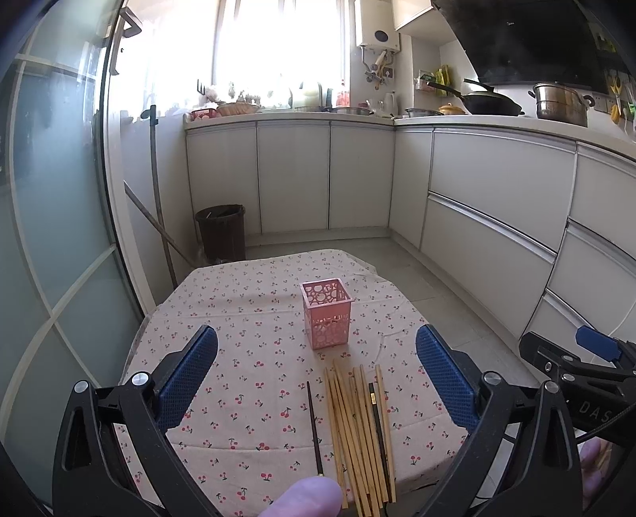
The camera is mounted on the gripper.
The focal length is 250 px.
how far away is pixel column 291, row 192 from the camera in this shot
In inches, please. About 53.2in from the camera.
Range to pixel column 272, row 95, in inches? I'd say 61.6in.
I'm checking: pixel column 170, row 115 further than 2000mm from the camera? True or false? false
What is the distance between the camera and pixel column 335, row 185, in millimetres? Roughly 1382mm.
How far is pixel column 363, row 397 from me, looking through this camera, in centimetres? About 32.5cm from the camera.
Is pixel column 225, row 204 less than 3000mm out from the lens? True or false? true
